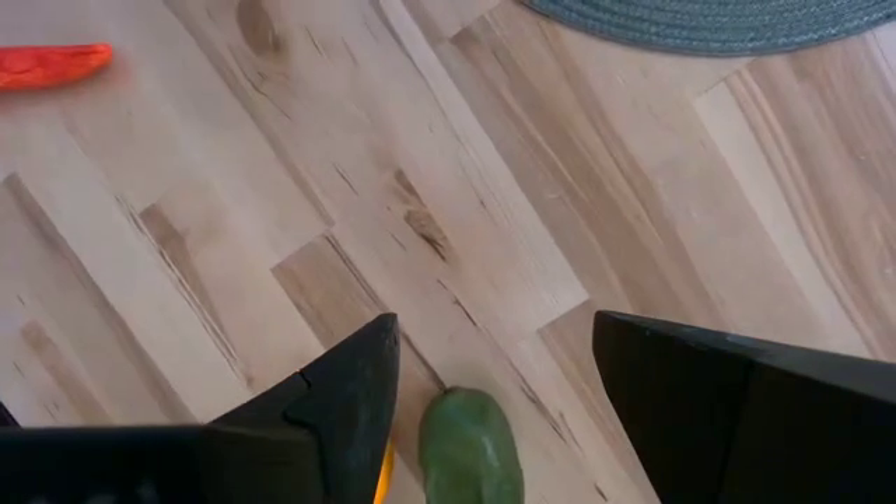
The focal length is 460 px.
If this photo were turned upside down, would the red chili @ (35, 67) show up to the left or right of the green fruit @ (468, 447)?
right
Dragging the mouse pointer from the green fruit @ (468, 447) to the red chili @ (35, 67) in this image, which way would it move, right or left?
left
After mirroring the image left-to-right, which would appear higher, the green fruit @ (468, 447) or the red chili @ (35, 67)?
the red chili
